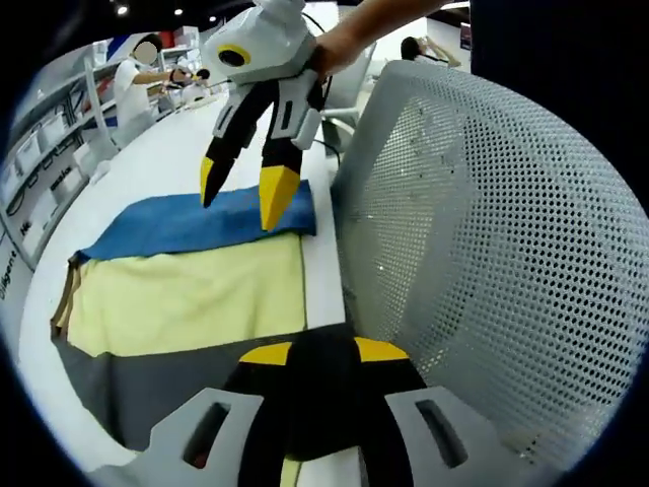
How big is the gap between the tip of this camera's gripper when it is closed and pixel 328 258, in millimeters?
72

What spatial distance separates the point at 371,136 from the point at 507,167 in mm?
144

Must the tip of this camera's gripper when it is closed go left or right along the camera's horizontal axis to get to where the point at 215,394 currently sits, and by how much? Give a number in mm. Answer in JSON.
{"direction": "left", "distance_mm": 36}

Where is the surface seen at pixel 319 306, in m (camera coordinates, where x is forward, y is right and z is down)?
(0.156, -0.007, 0.048)

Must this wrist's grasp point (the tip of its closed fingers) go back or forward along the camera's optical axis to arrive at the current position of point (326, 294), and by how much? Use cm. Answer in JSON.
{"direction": "forward", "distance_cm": 3.9}

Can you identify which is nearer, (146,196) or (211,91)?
(146,196)

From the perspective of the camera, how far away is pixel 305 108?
5.43 inches

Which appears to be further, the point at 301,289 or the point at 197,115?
the point at 197,115

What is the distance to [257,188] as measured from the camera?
25.5 cm

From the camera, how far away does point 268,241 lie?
197 mm

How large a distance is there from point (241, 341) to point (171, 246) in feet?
0.47

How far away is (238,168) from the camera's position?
0.30 metres

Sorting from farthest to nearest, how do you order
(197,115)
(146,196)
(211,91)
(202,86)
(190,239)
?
(202,86), (211,91), (197,115), (146,196), (190,239)

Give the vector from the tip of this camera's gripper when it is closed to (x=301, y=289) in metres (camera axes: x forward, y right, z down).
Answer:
(0.040, -0.019, -0.014)

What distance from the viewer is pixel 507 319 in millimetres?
69

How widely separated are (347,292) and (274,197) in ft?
0.31

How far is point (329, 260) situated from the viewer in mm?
185

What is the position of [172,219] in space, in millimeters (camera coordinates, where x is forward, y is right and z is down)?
(224, -201, -30)

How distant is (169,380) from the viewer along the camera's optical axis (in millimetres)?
105

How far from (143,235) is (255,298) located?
19.4 cm

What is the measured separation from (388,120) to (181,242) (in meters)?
0.25

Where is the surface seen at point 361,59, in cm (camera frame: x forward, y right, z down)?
(58.7, 12.3, -69.2)

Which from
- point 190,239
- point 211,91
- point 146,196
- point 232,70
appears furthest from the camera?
point 211,91

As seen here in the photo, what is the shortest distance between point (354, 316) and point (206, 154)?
198 millimetres

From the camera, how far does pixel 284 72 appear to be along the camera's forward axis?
12.7 cm

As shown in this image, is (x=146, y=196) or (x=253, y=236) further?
(x=146, y=196)

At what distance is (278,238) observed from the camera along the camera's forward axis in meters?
0.20
